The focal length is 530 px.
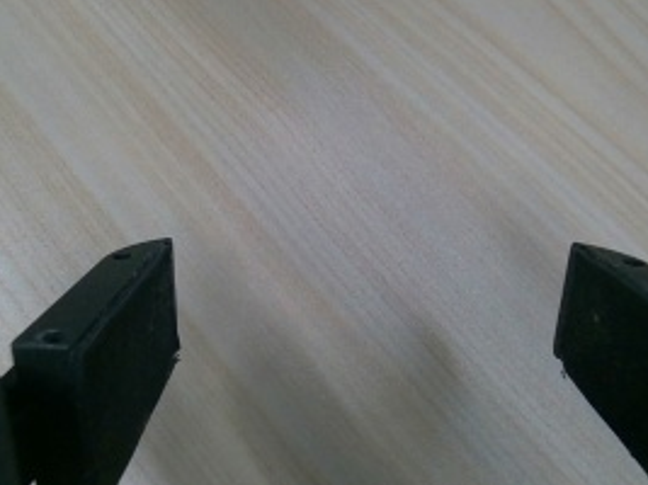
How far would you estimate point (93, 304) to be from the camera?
0.229ft

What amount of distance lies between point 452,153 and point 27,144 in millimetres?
112

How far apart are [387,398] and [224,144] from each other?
0.076 metres

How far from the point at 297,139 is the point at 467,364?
7.2 centimetres

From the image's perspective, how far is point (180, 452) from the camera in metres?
0.116

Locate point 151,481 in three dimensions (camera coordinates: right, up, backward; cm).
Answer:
(-3.7, -5.1, -11.4)

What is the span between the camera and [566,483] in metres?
0.125

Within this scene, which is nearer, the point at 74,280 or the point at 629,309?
the point at 629,309

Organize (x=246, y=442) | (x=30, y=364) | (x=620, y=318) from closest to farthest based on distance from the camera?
(x=30, y=364) < (x=620, y=318) < (x=246, y=442)

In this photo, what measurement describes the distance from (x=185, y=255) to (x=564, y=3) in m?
0.141

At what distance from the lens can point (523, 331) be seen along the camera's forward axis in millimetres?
134

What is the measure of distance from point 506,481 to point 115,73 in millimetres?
142

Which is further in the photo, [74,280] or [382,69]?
[382,69]

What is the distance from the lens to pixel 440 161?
14.5cm

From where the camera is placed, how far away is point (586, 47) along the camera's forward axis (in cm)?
16.2

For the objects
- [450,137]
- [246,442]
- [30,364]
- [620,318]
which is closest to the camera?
[30,364]

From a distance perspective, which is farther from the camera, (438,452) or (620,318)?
(438,452)

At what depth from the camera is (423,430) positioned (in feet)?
0.408

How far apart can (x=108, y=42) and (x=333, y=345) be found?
102mm

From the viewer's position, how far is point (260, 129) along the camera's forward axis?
141mm

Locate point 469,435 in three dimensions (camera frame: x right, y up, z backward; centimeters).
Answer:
(3.4, -4.5, -12.5)

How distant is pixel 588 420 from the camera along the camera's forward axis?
13.0cm

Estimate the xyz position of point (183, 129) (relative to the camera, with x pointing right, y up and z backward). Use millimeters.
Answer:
(-37, 30, -138)
